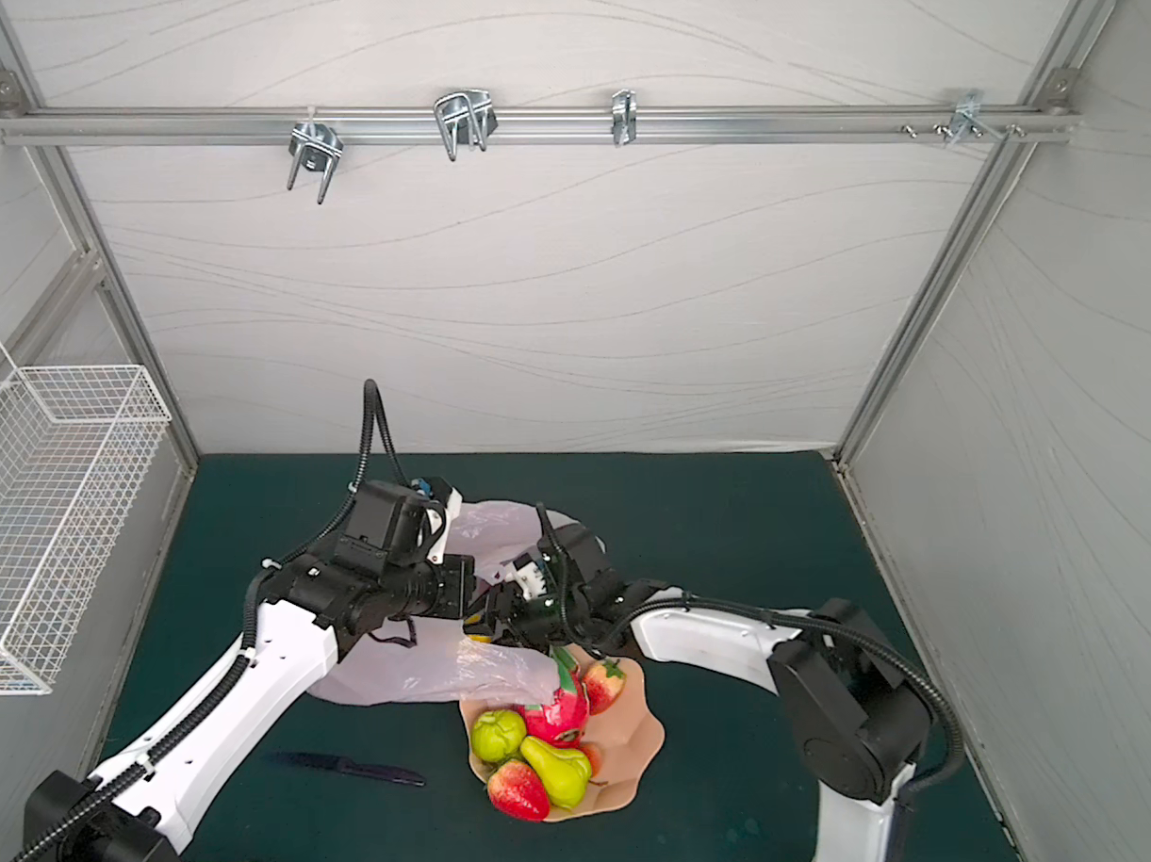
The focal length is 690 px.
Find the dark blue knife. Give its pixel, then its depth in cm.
(400, 775), 87.2 cm
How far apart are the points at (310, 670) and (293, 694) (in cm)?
2.2
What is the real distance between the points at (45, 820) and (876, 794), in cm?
55.3
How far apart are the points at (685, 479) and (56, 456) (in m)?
0.952
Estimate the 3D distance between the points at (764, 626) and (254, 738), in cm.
40.8
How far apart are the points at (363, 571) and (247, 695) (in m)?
0.158
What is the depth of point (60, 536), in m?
0.620
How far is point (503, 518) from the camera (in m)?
1.004
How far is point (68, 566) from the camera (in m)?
0.634
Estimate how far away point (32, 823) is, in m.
0.412
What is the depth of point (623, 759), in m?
0.855
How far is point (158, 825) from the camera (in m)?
0.412
